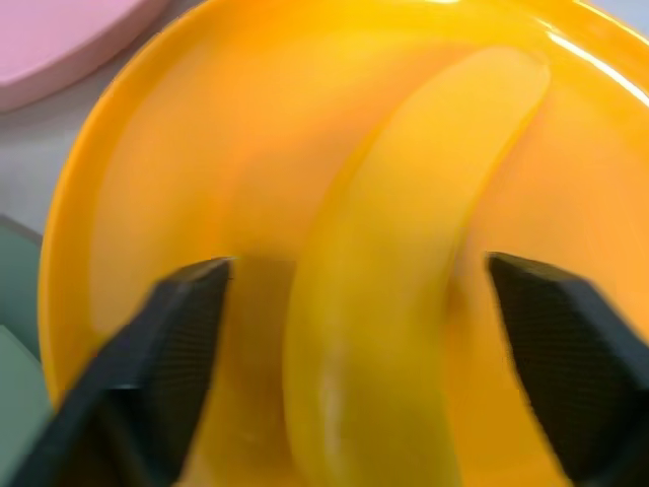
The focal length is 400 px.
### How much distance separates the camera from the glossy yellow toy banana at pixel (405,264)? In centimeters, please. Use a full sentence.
In camera coordinates, the glossy yellow toy banana at pixel (405,264) has a depth of 8.9 centimeters.

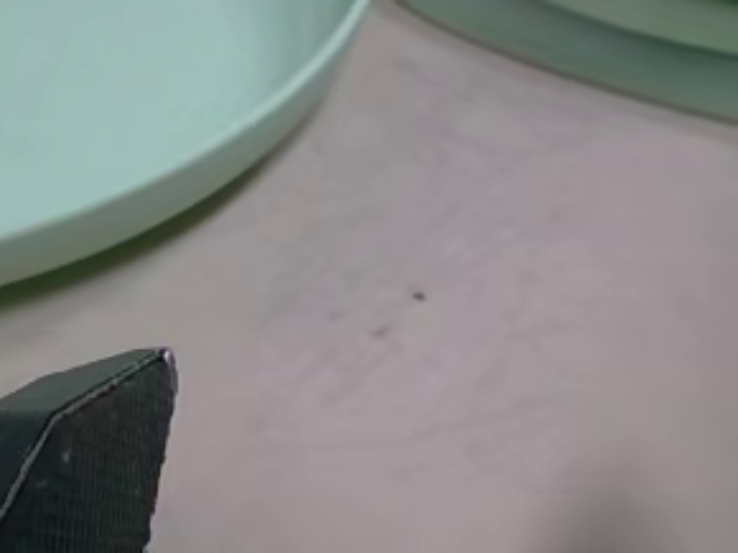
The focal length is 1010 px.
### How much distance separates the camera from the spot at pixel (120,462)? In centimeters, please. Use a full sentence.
In camera coordinates, the spot at pixel (120,462) has a depth of 8.9 centimeters.

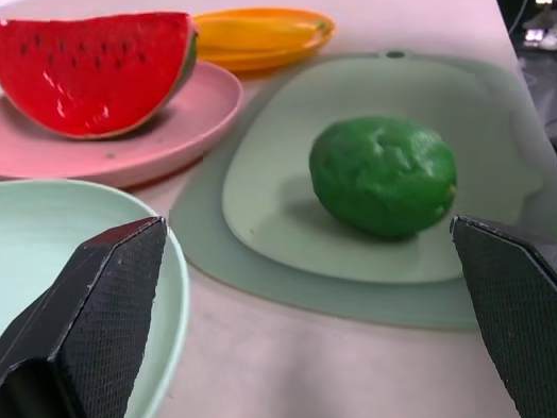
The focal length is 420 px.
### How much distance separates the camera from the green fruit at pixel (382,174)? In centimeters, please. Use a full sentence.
In camera coordinates, the green fruit at pixel (382,174) has a depth of 17.2 centimeters.

